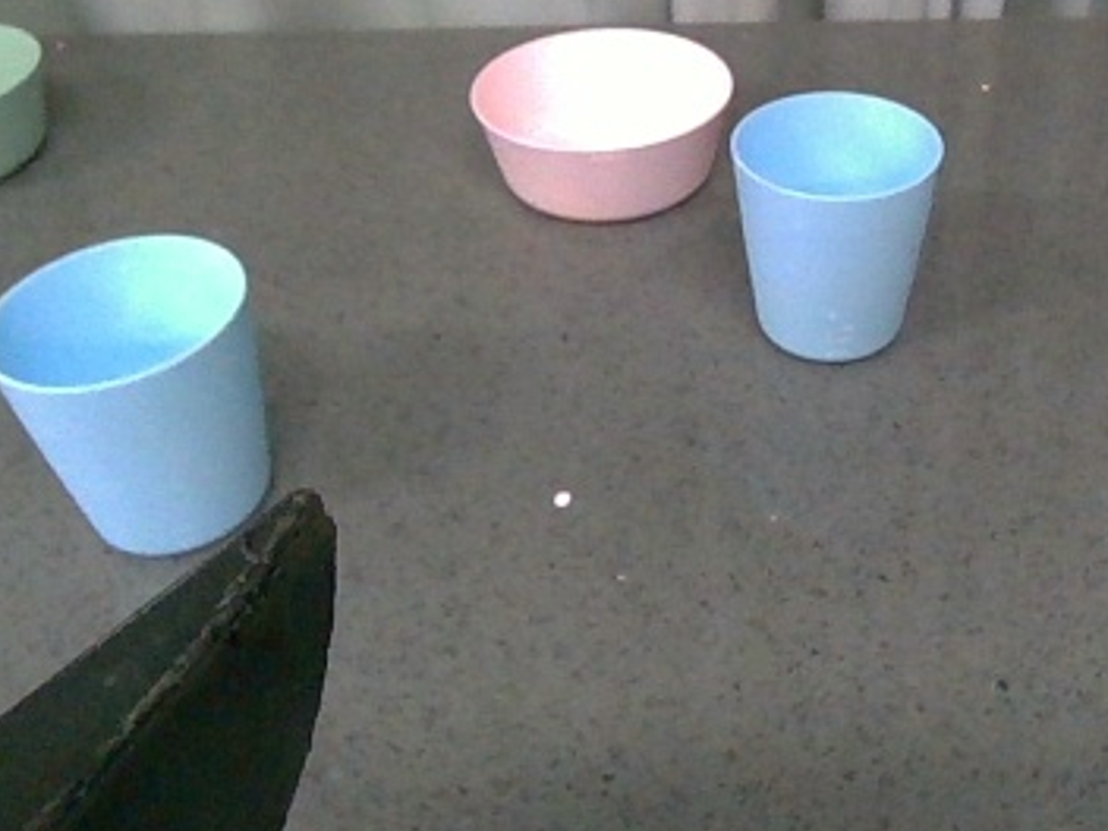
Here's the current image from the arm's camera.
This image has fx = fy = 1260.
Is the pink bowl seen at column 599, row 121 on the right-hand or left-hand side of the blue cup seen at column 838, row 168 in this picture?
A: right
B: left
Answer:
B
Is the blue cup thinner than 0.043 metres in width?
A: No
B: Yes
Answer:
A
